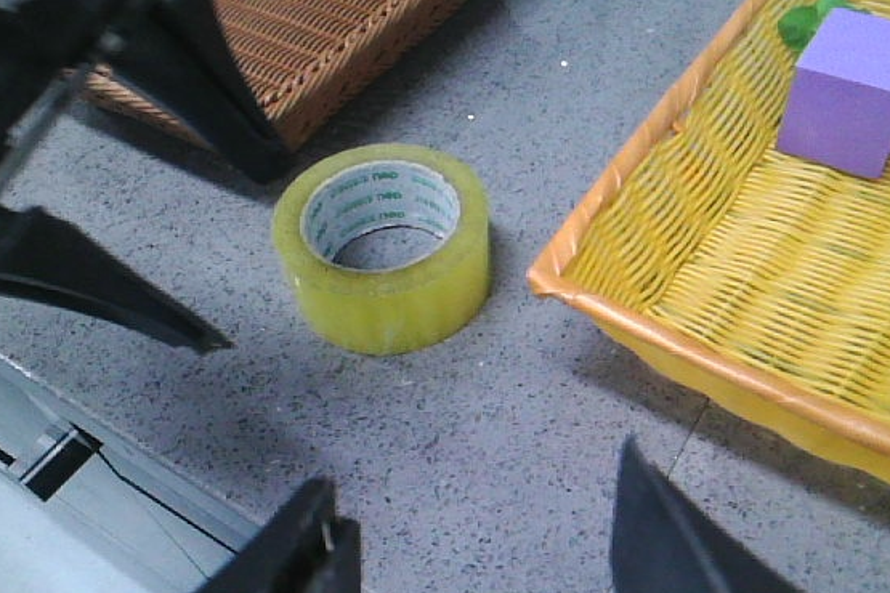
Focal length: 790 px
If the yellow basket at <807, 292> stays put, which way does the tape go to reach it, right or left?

right

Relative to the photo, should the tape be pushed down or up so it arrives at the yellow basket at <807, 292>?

down

